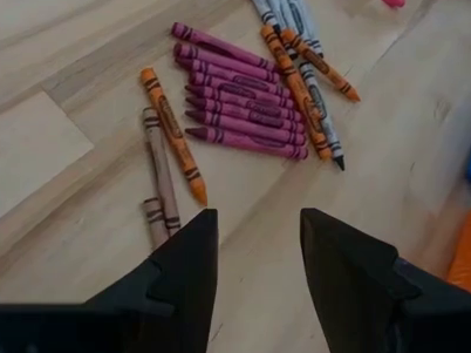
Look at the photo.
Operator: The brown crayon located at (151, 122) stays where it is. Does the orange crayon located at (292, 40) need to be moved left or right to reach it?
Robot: left
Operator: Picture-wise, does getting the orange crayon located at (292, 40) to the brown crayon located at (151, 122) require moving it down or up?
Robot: down
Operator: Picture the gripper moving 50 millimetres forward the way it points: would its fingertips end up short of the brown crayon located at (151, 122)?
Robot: Yes
